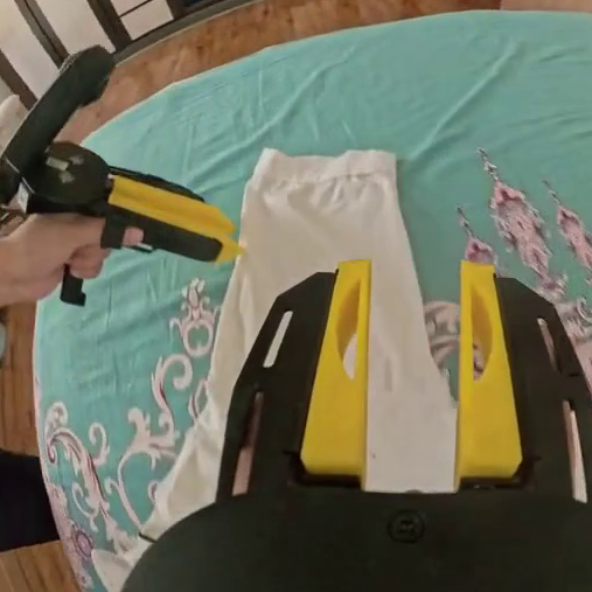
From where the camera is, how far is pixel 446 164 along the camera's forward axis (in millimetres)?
303

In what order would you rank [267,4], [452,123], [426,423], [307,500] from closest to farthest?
[307,500], [426,423], [452,123], [267,4]

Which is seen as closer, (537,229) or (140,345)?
(537,229)

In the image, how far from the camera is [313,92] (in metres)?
0.397

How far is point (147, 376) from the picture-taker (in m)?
0.333

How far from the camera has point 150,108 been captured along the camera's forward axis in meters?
0.506

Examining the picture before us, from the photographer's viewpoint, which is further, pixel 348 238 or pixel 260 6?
pixel 260 6

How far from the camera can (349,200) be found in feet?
1.049

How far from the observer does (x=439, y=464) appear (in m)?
0.215

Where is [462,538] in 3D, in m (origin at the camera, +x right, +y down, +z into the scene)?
(0.023, 0.040, 0.040)

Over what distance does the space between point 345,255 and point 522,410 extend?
9.87 inches

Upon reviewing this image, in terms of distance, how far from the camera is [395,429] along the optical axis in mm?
235

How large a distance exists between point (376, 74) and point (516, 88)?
0.653 ft

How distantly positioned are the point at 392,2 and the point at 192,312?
206.1cm

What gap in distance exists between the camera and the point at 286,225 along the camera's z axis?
1.092 ft

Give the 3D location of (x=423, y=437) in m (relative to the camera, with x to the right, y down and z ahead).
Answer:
(0.091, 0.111, 0.226)

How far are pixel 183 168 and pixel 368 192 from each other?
0.254 m

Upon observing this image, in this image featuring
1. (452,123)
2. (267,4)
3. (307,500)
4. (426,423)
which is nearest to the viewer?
(307,500)

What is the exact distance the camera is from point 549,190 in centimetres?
25.9

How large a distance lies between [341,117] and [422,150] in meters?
0.115

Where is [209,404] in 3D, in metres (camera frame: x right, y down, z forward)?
(-0.085, 0.100, 0.304)

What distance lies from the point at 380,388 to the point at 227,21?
2.387m

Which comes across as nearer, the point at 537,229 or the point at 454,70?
the point at 537,229
